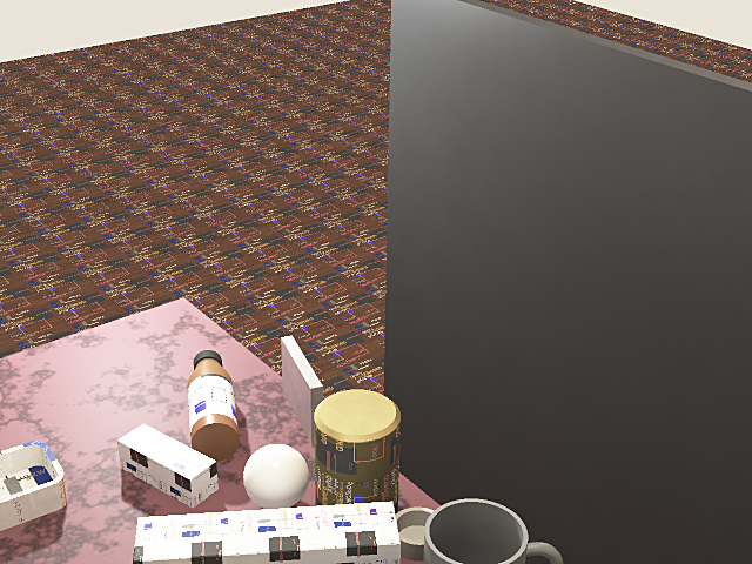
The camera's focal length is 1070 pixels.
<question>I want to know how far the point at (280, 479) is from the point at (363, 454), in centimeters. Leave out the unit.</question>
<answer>9</answer>
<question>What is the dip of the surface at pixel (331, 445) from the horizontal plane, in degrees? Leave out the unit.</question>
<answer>90</answer>
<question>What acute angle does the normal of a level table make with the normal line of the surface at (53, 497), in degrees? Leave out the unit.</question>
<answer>90</answer>
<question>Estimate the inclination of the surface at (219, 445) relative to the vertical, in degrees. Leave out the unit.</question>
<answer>0</answer>
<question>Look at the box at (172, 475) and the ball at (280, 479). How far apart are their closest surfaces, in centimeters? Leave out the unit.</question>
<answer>3</answer>
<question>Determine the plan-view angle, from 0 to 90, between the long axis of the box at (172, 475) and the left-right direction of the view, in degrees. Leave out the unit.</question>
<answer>36</answer>
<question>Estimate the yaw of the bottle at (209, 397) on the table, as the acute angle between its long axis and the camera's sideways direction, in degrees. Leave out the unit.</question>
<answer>79</answer>
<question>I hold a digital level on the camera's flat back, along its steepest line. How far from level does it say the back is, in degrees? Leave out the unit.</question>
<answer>61</answer>
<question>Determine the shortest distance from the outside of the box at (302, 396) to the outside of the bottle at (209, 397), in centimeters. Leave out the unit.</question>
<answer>5</answer>
